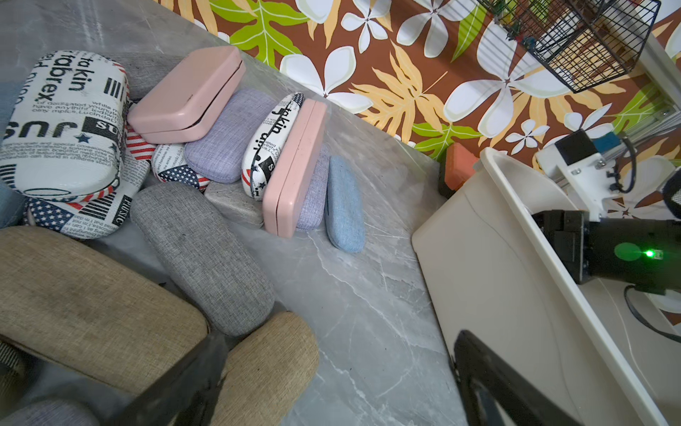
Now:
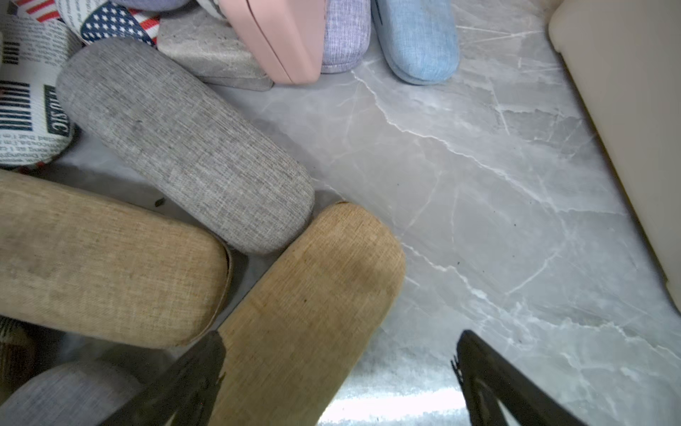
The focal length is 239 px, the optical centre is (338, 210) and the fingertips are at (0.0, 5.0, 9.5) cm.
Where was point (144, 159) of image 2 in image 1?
[180, 258]
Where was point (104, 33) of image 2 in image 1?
[174, 178]
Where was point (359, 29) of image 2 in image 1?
[317, 216]
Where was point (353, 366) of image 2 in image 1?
[277, 423]
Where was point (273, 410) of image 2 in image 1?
out of view
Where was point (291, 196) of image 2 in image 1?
[262, 300]
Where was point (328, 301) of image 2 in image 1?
[272, 373]
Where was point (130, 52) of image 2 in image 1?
[190, 195]
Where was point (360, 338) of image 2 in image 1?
[285, 403]
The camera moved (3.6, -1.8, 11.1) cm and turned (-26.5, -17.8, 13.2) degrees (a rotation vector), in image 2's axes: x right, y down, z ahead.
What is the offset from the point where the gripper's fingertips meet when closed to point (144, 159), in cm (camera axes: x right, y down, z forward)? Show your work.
Same point in image 1: (180, 258)
Lens distortion: small
Without the rotation = (180, 258) rotated by (26.5, 17.8, -13.2) degrees = (273, 169)
Parallax in x = 273 - 144 = 129 px
Pixels from centre = 273 - 338 = -65 px
Depth = (focal length * move right - pixels from centre * move ahead) / parallax = (239 * 3.6 - (-65) * 11.1) / 129 = (860.4 - (-721.5)) / 129 = 1581.9 / 129 = 12.3 cm
Right of the camera = (x - centre x) * depth / focal length = (144 - 338) * 12.3 / 239 = -10.0 cm
Down from the camera = (y - centre y) * depth / focal length = (159 - 210) * 12.3 / 239 = -2.6 cm
From the fingertips = (right, down, depth) - fingertips = (-10.0, -2.6, 12.3) - (0.0, 5.0, 9.5) = (-10.0, -7.6, 2.8) cm
Between the fingers? no
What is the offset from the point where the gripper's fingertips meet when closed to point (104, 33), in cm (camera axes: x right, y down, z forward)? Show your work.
Same point in image 1: (174, 178)
Lens distortion: small
Without the rotation = (174, 178) rotated by (26.5, 17.8, -13.2) degrees = (237, 98)
Parallax in x = 237 - 104 = 133 px
Pixels from centre = 237 - 338 = -101 px
Depth = (focal length * move right - pixels from centre * move ahead) / parallax = (239 * 3.6 - (-101) * 11.1) / 133 = (860.4 - (-1121.1)) / 133 = 1981.5 / 133 = 14.9 cm
Right of the camera ~ -14.7 cm
Down from the camera ~ -10.3 cm
From the fingertips = (right, down, depth) - fingertips = (-14.7, -10.3, 14.9) - (0.0, 5.0, 9.5) = (-14.7, -15.3, 5.4) cm
Between the fingers? no
